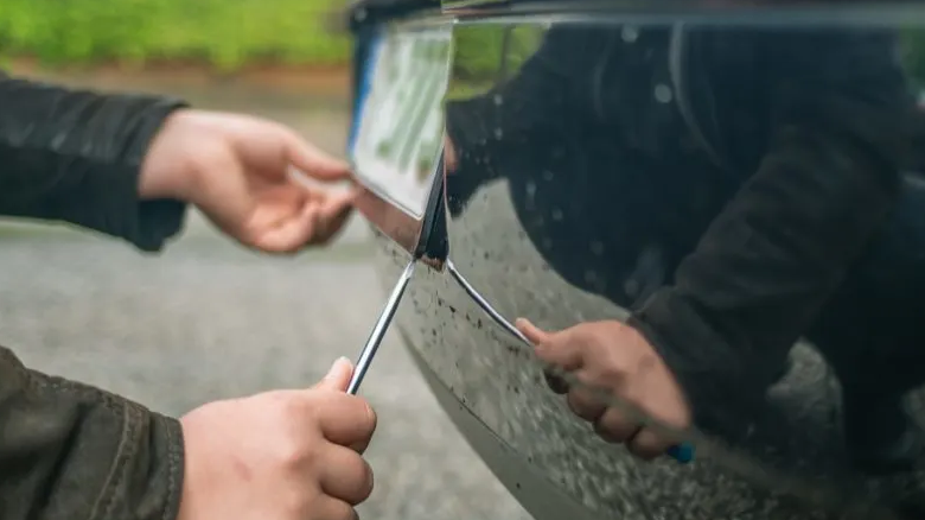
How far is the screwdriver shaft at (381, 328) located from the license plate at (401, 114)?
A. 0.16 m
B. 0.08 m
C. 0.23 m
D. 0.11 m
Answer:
C
